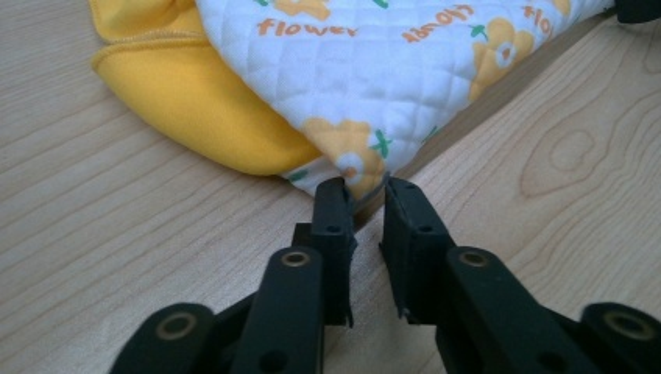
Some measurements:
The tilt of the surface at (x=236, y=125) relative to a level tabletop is 7 deg.
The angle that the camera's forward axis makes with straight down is 25 deg.
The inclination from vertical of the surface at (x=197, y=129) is 55 deg.
